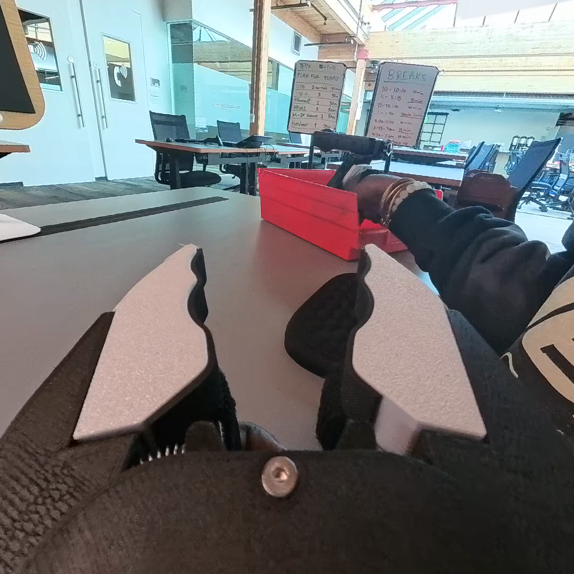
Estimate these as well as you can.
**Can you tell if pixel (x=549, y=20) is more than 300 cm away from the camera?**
Yep.

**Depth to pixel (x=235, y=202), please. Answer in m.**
0.777 m.

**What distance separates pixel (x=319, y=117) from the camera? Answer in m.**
1.472 m.

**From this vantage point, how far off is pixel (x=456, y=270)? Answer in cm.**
31.7 cm.

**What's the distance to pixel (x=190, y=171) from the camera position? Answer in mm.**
3057 mm.

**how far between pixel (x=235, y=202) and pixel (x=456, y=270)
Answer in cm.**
59.4 cm.

